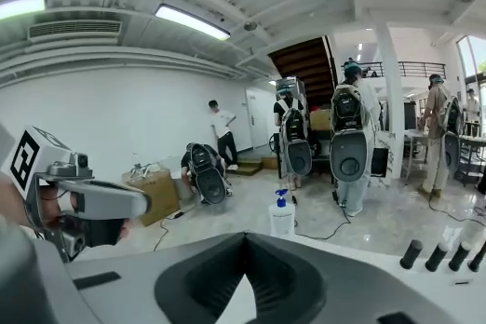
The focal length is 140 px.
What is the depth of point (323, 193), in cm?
186.3
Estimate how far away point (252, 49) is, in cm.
274.3
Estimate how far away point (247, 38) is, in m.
2.301
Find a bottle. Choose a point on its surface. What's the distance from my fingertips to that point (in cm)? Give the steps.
Where the fingertips would meet: pixel (240, 233), depth ≈ 10.7 cm
Bottle: pixel (282, 213), depth ≈ 45.1 cm
Forward = object depth − fingertip depth = 45.1 − 10.7 = 34.4 cm
Right of the fingertips ≈ 11.8 cm
Down from the fingertips ≈ 10.3 cm
Distance = √(forward² + right² + down²) = √(34.4² + 11.8² + 10.3²) = 37.8 cm
